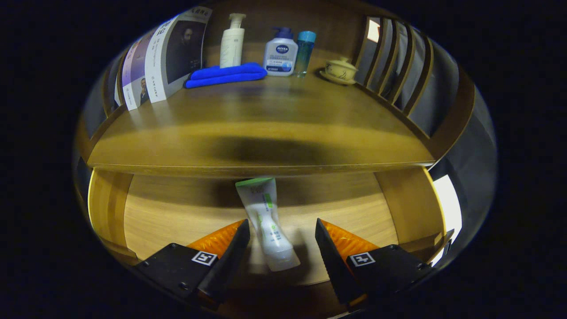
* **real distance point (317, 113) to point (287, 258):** 0.19 m
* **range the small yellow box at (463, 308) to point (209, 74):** Not found
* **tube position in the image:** (266, 221)
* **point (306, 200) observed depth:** 0.21 m
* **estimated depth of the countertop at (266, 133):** 0.11 m
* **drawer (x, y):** (186, 212)
